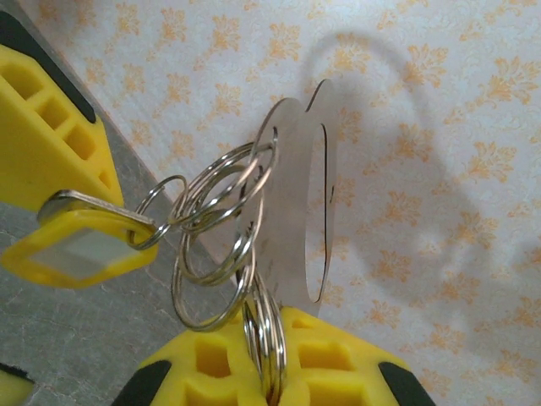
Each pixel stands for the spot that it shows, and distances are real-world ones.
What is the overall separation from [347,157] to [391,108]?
88mm

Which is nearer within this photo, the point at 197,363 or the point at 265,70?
the point at 197,363

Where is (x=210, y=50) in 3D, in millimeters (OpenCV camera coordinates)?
(-98, -230, 504)

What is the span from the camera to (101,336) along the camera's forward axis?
1.399 ft

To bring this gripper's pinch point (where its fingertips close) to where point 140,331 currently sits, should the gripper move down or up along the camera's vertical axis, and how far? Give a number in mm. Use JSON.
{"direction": "down", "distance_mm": 152}

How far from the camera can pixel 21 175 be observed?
0.106 metres

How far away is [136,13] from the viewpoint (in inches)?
20.94

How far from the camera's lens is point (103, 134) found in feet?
0.398

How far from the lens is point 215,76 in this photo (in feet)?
1.689

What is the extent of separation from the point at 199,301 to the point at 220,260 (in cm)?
9.5

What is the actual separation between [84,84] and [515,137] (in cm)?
70.1

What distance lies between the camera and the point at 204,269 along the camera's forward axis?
604 mm

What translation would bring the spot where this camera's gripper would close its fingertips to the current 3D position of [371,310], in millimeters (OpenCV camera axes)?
(161, 148, 452)

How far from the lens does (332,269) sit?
549 mm

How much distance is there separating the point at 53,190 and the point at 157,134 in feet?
1.702

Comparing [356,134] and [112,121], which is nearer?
[356,134]

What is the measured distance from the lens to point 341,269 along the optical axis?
0.542 m

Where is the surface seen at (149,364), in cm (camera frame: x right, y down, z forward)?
(-2.4, 3.2, 6.3)

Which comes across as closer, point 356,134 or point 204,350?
point 204,350

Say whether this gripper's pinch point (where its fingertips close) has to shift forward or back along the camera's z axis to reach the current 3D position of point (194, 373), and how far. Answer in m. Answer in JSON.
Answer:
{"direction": "back", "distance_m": 0.033}

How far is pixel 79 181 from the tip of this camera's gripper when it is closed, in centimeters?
7.7

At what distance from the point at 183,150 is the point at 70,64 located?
28.3 cm

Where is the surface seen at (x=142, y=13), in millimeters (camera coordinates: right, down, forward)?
(-212, -300, 528)

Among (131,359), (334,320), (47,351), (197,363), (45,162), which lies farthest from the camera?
(334,320)

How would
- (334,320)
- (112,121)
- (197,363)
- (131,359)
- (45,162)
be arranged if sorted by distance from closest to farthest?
1. (197,363)
2. (45,162)
3. (131,359)
4. (334,320)
5. (112,121)

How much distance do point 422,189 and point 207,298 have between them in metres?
0.390

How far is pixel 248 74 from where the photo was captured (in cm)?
49.3
